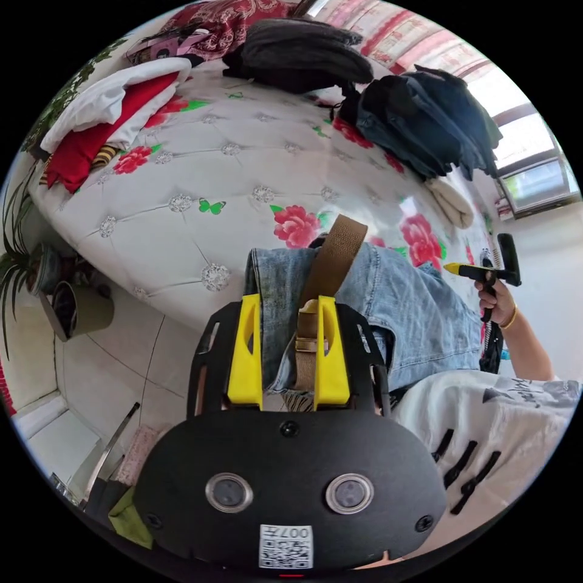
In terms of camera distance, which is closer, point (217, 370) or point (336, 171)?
point (217, 370)

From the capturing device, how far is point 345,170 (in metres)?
0.315

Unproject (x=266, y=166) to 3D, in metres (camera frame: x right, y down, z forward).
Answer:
(-0.050, -0.231, 0.251)

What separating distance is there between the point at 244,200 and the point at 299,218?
9.2cm

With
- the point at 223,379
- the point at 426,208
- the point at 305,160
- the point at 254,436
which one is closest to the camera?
the point at 254,436

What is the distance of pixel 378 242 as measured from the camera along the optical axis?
316 millimetres

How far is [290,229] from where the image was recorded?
25.1 centimetres

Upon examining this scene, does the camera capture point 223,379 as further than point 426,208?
No

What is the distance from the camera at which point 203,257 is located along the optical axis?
203 millimetres

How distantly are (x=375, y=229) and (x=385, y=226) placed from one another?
0.042 m

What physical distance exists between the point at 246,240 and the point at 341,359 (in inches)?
8.06

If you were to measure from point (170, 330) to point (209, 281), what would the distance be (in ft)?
3.323

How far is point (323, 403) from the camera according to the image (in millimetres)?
62

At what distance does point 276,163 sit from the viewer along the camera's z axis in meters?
0.259

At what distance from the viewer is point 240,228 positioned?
0.738 ft

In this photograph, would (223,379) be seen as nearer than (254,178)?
Yes

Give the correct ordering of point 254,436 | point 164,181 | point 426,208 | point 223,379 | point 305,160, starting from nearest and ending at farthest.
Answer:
point 254,436 → point 223,379 → point 164,181 → point 305,160 → point 426,208

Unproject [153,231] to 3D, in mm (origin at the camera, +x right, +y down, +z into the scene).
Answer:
(-196, -91, 179)

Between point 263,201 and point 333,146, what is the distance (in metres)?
0.272

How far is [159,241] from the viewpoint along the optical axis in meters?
0.182

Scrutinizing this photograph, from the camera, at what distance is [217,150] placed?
222mm

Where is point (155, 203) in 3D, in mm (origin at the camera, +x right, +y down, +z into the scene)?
(-208, -138, 180)
